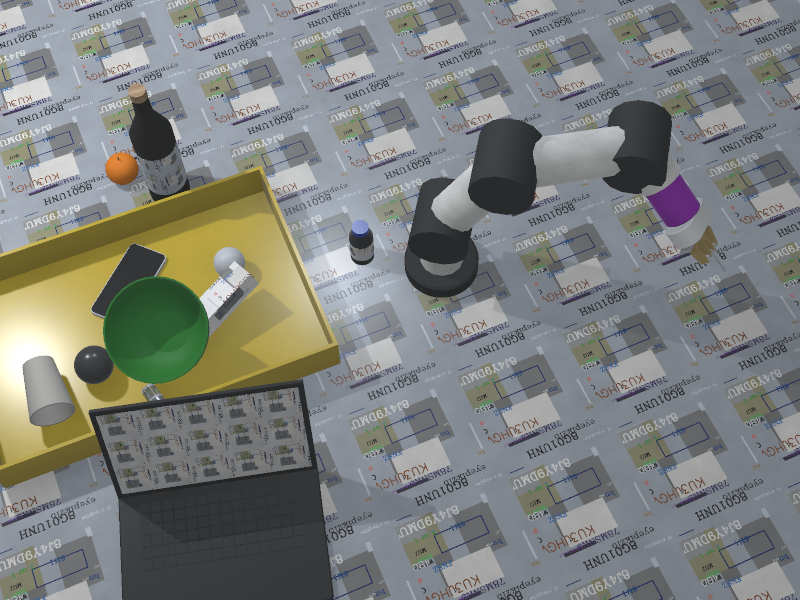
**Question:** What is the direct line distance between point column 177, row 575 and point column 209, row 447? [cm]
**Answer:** approx. 21 centimeters

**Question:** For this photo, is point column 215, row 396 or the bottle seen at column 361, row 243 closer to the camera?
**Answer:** point column 215, row 396

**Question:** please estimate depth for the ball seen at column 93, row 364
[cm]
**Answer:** approx. 196 centimeters

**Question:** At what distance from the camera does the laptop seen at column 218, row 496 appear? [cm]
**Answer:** approx. 190 centimeters

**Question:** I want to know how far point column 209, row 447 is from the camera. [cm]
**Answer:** approx. 185 centimeters

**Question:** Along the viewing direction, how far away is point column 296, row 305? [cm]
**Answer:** approx. 208 centimeters

